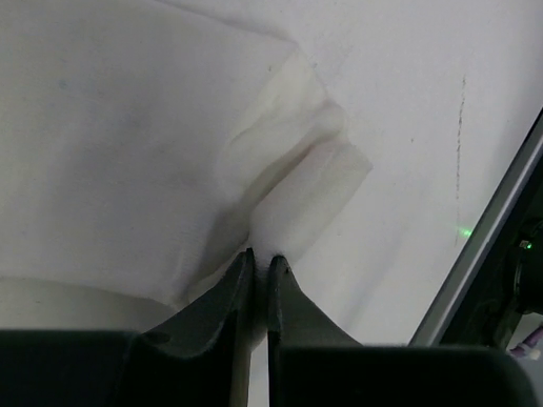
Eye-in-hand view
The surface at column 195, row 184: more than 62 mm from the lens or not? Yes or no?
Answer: yes
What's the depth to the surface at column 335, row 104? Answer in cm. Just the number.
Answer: 17.7
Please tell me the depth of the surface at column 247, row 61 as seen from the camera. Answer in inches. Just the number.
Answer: 5.9
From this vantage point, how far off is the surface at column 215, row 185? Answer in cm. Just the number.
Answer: 14.9
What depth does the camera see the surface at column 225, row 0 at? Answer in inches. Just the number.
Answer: 5.6
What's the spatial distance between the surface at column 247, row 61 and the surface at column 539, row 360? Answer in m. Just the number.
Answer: 0.386
